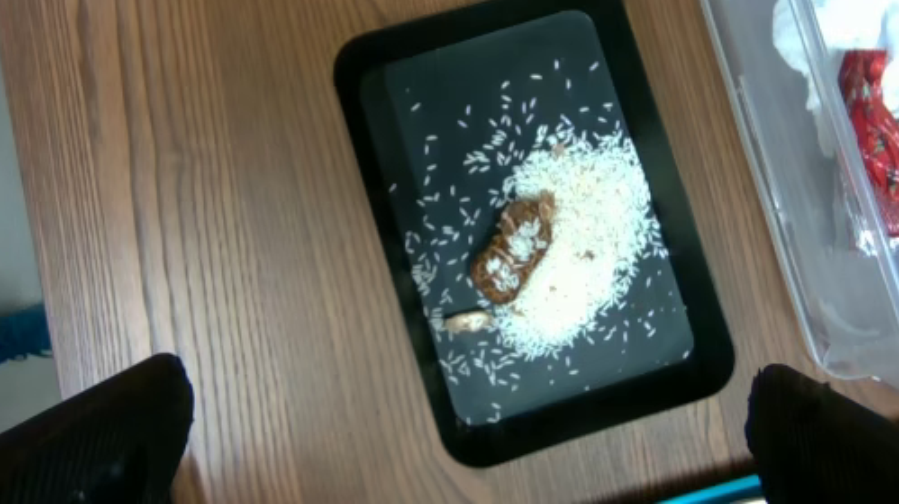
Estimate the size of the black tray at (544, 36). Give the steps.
True span ≈ 28.7 cm
Edges: (469, 7), (597, 429)
Span in pixels = √((597 − 469)² + (429 − 7)²) = 441 px
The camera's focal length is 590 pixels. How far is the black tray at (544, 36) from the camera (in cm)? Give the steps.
Distance from the camera = focal length × true span / span in pixels = 590 × 28.7 / 441 = 38.4 cm
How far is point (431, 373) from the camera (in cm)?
38.3
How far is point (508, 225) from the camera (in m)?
0.367
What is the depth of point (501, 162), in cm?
39.3
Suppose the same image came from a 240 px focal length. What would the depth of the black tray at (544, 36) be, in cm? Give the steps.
Distance from the camera = focal length × true span / span in pixels = 240 × 28.7 / 441 = 15.6 cm
